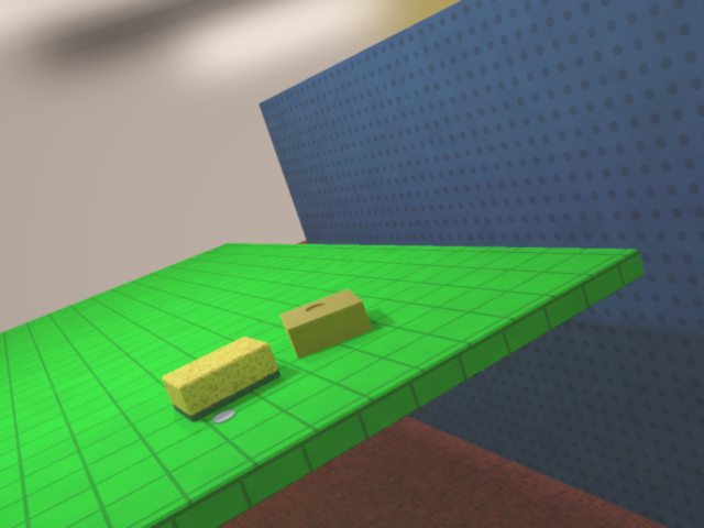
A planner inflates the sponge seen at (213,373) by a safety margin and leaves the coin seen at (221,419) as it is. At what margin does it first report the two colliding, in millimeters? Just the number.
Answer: 16
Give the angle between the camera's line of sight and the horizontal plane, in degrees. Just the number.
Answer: 12
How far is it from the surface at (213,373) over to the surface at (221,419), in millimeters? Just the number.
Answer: 49
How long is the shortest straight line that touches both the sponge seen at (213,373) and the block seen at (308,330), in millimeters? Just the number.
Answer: 32
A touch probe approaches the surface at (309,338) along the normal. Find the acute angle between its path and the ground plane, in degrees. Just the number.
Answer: 0
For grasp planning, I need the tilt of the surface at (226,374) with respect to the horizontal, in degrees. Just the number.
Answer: 90
